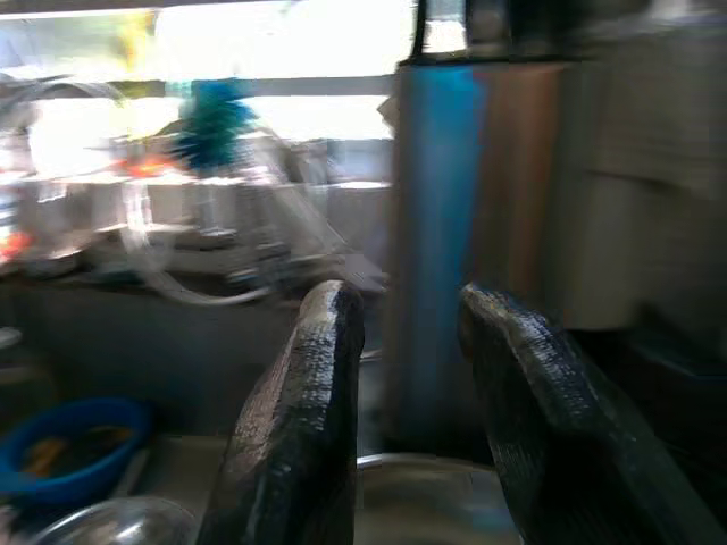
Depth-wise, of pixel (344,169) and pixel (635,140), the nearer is pixel (635,140).
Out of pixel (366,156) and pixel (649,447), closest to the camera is pixel (649,447).
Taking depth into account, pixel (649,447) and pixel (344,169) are 55.0 centimetres apart.
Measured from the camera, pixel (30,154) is 62.7 centimetres away.
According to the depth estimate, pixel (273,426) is 5.7 centimetres from the camera.
